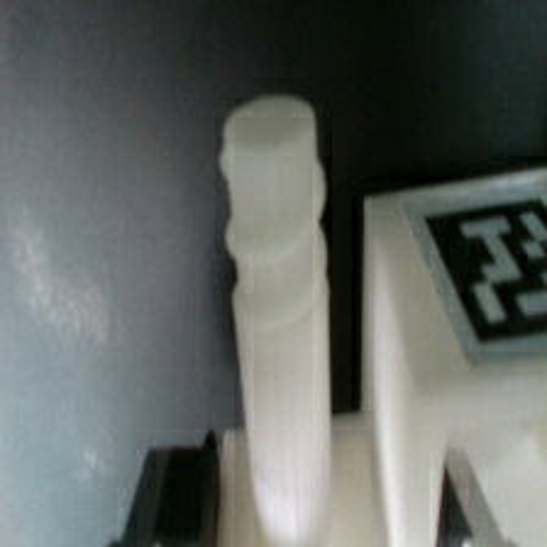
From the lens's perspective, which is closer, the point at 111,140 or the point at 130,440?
the point at 111,140

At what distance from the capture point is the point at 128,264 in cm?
8.4

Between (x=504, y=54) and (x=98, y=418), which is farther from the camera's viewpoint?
(x=98, y=418)

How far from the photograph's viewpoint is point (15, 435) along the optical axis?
3.90 inches

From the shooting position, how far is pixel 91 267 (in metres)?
0.084

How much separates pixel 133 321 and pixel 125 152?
0.023m

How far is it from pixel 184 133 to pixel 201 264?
0.055 feet

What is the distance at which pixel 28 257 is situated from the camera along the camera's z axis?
84mm

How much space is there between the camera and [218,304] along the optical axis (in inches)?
3.42

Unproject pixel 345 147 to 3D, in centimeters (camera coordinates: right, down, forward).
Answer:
(1.3, -1.3, 7.6)

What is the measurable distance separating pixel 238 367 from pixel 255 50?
0.138ft

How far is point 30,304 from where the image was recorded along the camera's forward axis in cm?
8.7

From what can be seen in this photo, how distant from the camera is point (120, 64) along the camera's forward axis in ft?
0.234

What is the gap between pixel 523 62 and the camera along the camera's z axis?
71 mm

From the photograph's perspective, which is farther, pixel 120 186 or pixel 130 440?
pixel 130 440

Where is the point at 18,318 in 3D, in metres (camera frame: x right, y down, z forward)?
(-0.059, 0.006, 0.088)

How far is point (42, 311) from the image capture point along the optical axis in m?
0.088

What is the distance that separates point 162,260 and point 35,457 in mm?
51

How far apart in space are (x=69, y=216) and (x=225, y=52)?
39 millimetres

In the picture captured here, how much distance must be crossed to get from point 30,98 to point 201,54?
3.3 centimetres

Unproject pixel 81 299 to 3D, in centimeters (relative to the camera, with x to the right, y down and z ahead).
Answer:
(-4.4, 0.4, 8.7)
